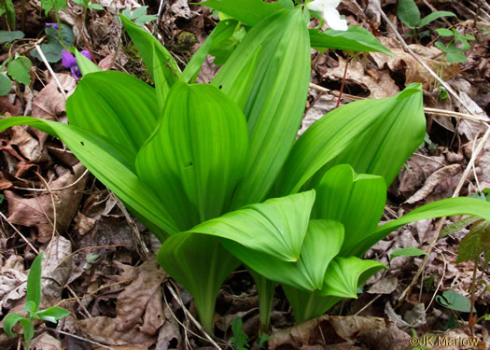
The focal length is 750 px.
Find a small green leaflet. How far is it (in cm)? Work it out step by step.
Position in the image: (455, 301)
Edge pixels: (438, 295), (475, 310)
Apparent span = sqrt((475 - 438)**2 + (310 - 295)**2) = 40 px
Real span ~ 3.3 cm
Depth = focal length * real span / apparent span = 750 * 3.3 / 40 = 61.9 cm
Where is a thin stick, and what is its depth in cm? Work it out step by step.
Position in the image: (426, 109)
Edge pixels: (310, 87), (489, 120)
Apparent span = sqrt((489 - 310)**2 + (120 - 87)**2) = 182 px
Real span ~ 17.2 cm
Depth = focal length * real span / apparent span = 750 * 17.2 / 182 = 70.9 cm
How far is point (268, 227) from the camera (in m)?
0.455
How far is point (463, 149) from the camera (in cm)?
78.5
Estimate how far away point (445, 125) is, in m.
0.808
